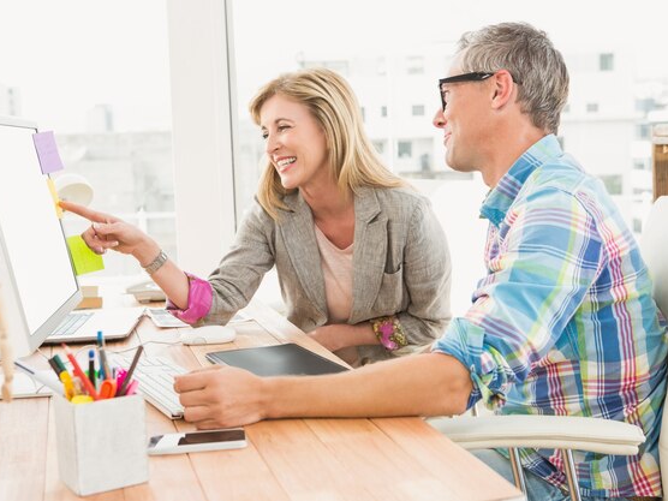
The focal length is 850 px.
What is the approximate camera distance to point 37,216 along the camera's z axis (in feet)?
4.76

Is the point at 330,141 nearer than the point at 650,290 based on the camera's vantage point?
No

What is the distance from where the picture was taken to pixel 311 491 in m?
0.92

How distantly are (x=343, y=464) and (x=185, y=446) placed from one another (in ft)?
0.67

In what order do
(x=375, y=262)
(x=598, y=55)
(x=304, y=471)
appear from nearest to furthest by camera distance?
(x=304, y=471) → (x=375, y=262) → (x=598, y=55)

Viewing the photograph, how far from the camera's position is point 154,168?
3.26 meters

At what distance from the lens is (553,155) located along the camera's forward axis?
1.39 metres

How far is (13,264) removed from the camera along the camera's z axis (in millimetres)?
1203

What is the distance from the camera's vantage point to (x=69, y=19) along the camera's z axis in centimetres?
305

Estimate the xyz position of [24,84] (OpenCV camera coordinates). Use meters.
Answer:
(-1.11, -0.60, 3.07)

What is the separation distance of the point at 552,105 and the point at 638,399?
516 mm

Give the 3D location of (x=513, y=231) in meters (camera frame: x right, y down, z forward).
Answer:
(0.26, -0.03, 1.25)

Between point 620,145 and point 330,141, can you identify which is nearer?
point 330,141

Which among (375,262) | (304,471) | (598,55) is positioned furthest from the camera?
(598,55)

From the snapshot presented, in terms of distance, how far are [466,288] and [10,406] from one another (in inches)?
58.4

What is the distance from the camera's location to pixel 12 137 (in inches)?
55.5

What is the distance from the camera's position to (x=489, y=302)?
1186 mm

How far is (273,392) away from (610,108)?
2506 mm

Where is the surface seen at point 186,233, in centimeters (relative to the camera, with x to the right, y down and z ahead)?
(-56, -6, 323)

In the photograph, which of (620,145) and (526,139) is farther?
(620,145)

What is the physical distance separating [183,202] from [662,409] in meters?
2.23

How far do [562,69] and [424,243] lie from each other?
72 centimetres

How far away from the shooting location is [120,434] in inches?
36.9
